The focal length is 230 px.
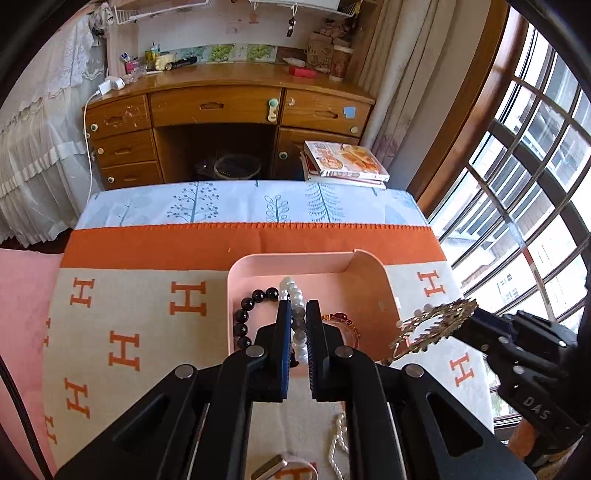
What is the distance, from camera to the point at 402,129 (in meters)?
0.722

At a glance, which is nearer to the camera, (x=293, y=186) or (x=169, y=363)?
(x=169, y=363)

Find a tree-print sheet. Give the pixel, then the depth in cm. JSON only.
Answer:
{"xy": [240, 207], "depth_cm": 33.7}

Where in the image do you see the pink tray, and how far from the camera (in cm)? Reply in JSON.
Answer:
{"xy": [377, 292], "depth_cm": 25.8}

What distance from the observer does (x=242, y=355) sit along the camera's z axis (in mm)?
76

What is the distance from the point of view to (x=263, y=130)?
0.907 meters

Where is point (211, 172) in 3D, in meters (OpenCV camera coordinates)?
(-0.404, -0.382, 1.014)

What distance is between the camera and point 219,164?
1045 millimetres

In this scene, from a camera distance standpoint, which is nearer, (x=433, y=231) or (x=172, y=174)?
(x=433, y=231)

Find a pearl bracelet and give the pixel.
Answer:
[296,307]

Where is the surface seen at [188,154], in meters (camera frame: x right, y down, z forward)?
(-0.543, -0.496, 1.010)

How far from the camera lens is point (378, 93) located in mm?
651

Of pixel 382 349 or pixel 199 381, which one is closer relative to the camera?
pixel 199 381

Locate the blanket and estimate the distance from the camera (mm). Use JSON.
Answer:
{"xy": [148, 332], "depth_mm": 208}

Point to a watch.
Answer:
(284, 469)

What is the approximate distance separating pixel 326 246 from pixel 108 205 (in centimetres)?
38.3

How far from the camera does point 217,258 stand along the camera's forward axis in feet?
0.914

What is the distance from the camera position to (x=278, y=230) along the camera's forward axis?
0.319m

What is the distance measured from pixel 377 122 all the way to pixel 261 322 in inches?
33.22

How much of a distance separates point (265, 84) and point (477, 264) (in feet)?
5.385

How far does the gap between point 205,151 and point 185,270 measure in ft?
3.404

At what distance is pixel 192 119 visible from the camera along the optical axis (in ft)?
2.218
